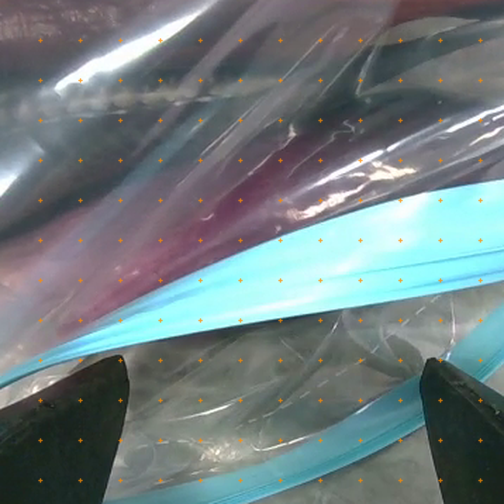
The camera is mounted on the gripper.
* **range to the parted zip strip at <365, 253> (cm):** 13
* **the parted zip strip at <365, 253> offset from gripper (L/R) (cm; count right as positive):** +2
